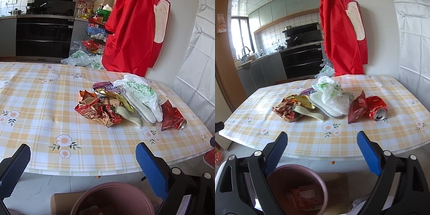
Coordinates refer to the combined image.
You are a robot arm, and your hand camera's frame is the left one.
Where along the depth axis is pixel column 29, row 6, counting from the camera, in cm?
132.9
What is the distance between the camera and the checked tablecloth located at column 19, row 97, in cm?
36.5
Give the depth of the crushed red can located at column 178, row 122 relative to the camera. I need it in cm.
45.6
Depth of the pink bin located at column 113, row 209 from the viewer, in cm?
42.1
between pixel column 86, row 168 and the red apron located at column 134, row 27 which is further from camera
red apron located at column 134, row 27
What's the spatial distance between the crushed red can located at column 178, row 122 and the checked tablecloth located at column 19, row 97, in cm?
58.8
